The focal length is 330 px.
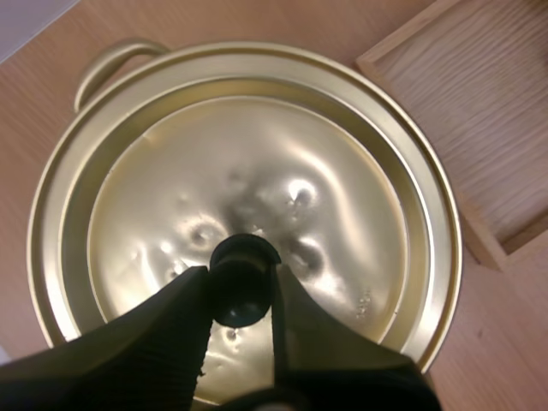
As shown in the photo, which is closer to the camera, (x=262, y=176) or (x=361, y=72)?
(x=262, y=176)

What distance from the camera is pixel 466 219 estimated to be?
8.06 inches

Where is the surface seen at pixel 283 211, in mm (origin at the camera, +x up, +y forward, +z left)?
(-3, 150, -2)

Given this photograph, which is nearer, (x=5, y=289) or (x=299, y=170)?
(x=299, y=170)

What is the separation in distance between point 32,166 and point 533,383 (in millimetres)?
383

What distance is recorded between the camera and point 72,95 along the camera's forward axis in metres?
0.229

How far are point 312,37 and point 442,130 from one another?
106mm

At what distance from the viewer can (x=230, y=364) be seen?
15.3 cm

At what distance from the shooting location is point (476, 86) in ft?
0.705

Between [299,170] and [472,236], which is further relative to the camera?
[472,236]

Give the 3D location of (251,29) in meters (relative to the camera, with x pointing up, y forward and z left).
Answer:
(0.119, 0.224, 0.019)

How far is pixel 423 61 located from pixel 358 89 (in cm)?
10.4

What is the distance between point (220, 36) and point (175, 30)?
0.031 m

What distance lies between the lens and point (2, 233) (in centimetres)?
23.6

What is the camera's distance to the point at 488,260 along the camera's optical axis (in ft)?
0.701

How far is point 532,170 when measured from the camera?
21.7cm

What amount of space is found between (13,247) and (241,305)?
0.212m

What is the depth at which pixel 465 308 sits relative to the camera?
231 mm

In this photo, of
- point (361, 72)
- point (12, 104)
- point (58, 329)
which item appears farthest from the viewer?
point (12, 104)

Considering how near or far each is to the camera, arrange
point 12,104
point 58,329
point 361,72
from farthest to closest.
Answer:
1. point 12,104
2. point 361,72
3. point 58,329

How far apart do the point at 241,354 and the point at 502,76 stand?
0.756 feet

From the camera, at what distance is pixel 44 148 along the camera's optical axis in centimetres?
23.2

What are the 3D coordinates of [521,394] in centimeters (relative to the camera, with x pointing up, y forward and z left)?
(-13.3, 23.1, -16.9)
